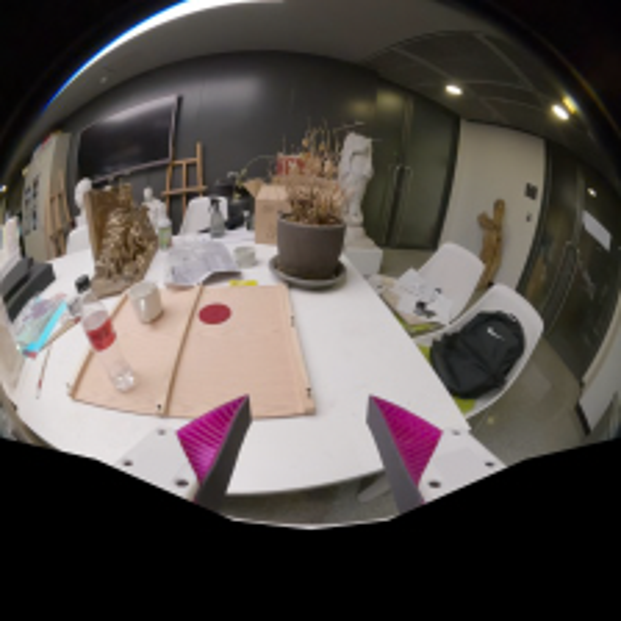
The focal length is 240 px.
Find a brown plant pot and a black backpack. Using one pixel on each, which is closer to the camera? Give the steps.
Brown plant pot: pixel (306, 250), depth ≈ 70.9 cm
Black backpack: pixel (472, 361), depth ≈ 80.8 cm
Depths: 70.9 < 80.8
Closer to the camera: brown plant pot
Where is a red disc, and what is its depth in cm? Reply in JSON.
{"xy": [217, 314], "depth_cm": 60.9}
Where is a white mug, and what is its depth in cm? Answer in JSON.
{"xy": [145, 298], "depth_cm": 50.0}
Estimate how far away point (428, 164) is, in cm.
286.0
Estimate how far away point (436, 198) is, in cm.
324.9
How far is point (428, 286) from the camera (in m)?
1.400
